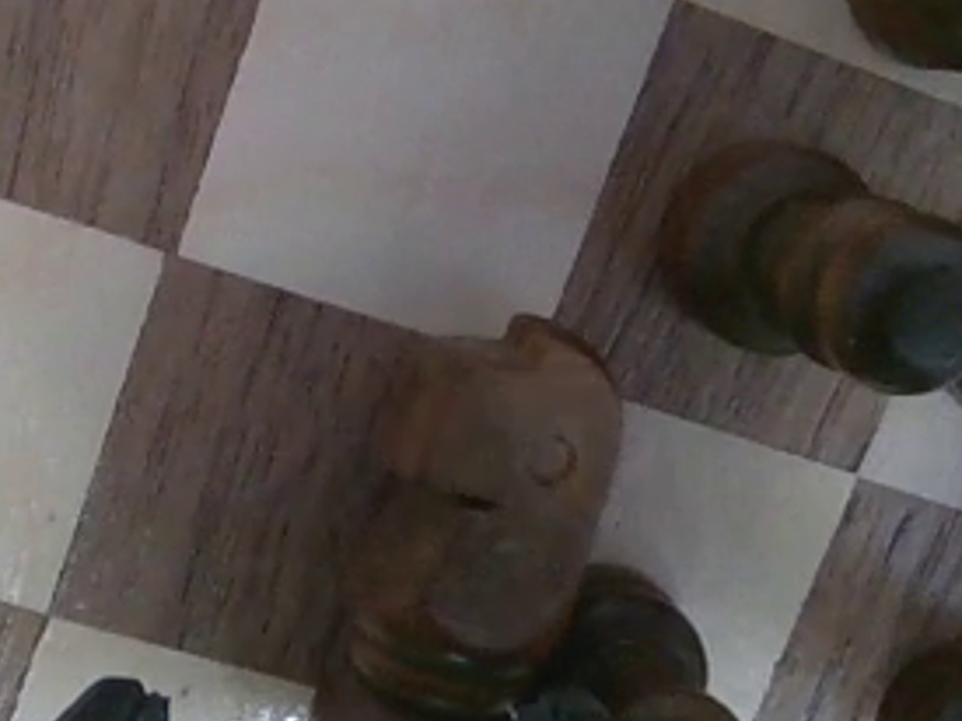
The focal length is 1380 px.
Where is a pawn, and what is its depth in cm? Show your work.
Location: (795, 264)
Endpoints: (804, 352), (861, 183)
Size in pixels = sqrt((861 - 804)^2 + (352 - 183)^2) = 178 px
Real size: about 1.2 cm
Depth = focal length * real size / size in pixels = 1380 * 1.2 / 178 = 9.3 cm
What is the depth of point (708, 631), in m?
0.114
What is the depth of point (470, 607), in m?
0.094
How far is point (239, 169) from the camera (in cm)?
10.3
